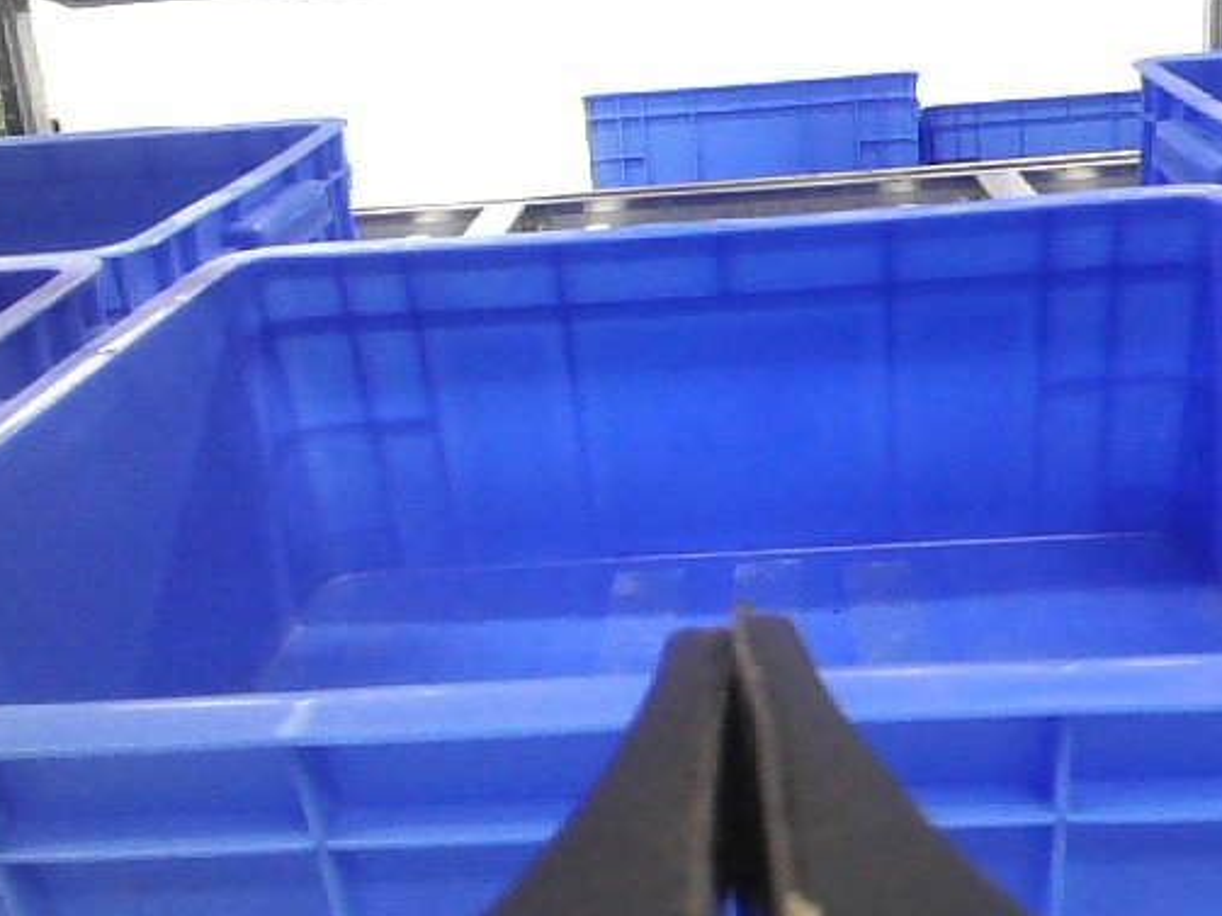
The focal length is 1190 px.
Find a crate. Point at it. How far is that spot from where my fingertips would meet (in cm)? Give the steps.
Where the fingertips would meet: at (739, 713), depth ≈ 11.7 cm
Crate: at (844, 122), depth ≈ 153.6 cm
Forward = object depth − fingertip depth = 153.6 − 11.7 = 141.9 cm
Right of the fingertips ≈ 17.0 cm
Down from the fingertips ≈ -36.9 cm
Distance = √(forward² + right² + down²) = √(141.9² + 17.0² + (-36.9)²) = 147.6 cm
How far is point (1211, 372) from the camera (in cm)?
50.3
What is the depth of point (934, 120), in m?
1.876
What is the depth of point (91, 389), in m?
0.395
